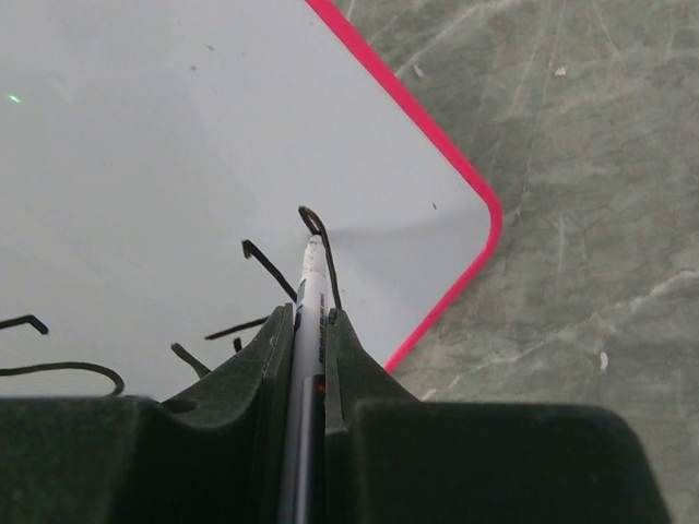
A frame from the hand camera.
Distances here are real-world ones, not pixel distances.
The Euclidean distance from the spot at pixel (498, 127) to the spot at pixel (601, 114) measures 2 inches.
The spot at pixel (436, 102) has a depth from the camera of 11 inches.
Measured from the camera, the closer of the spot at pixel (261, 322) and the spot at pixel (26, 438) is the spot at pixel (26, 438).
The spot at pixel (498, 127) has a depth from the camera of 10 inches.
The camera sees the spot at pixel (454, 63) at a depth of 11 inches.
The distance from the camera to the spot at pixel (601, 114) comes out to 10 inches.
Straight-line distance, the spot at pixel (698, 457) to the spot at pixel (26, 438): 11 inches.
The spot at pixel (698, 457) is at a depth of 9 inches.
